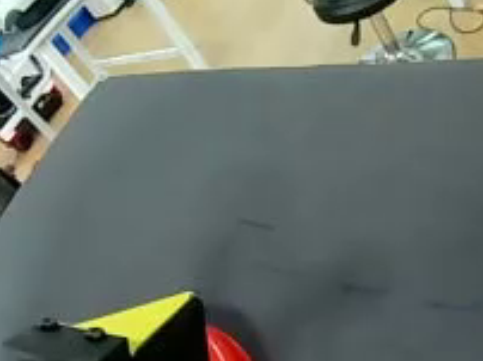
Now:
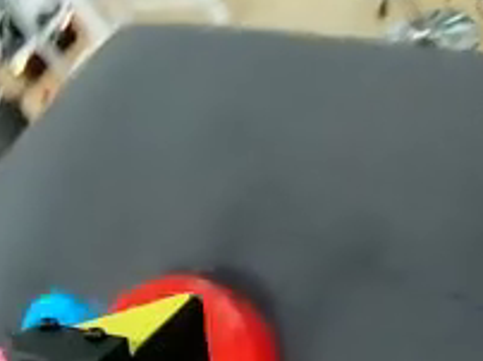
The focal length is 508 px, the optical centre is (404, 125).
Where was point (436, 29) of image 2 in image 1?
[411, 49]
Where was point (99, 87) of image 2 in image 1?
[81, 140]
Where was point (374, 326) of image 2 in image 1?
[360, 340]
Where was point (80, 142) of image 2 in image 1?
[67, 198]
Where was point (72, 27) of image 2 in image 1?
[56, 92]
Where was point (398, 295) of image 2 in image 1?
[381, 307]
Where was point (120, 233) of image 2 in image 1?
[112, 280]
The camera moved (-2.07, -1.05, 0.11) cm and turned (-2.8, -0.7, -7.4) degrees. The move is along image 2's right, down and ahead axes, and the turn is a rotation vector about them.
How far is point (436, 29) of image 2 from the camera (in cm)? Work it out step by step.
Same point in image 1: (411, 49)
Lens distortion: small
Corrected for the turn = (411, 49) rotated by (2.8, 0.7, 7.4) degrees = (429, 25)
Parallax in x = 429 - 436 = -7 px, too small to triangulate
Depth ≈ 169.9 cm
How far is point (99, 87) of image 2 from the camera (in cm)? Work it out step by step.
Same point in image 1: (81, 140)
Lens distortion: too large to triangulate
Depth ≈ 66.0 cm
